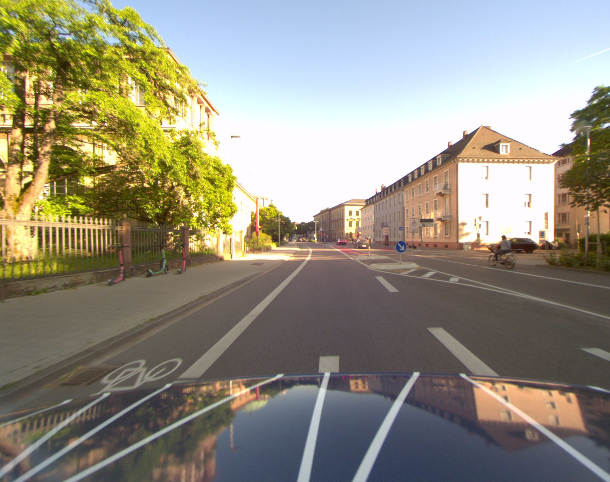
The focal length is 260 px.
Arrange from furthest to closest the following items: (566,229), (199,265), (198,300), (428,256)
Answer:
(566,229)
(428,256)
(199,265)
(198,300)

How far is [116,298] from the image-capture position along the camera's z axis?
24.8 feet

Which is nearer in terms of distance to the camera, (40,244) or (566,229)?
(40,244)

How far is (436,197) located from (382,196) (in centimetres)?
3075

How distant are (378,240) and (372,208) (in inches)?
458

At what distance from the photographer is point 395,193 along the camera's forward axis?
54117 millimetres

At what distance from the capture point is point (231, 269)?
45.7ft

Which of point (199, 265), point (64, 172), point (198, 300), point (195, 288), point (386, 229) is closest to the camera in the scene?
point (198, 300)

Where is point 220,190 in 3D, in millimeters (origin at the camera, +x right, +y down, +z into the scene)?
(-4702, -2849, 15401)

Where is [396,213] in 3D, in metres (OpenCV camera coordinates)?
(19.35, -5.68, 53.80)

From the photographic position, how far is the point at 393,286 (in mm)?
8508

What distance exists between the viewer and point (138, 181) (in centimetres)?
1799

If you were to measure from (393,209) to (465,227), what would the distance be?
86.4 ft

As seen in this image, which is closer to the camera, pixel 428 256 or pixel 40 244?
pixel 40 244

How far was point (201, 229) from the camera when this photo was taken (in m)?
15.6

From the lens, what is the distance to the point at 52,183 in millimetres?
10965

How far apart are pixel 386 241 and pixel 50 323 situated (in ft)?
201

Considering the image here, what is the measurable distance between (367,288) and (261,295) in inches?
132

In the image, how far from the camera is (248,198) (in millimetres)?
50097

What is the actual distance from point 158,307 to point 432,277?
9.04 m

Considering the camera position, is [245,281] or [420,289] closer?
[420,289]

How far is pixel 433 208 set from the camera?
3752 centimetres

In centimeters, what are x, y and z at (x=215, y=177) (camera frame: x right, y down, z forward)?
(-490, -353, 1516)
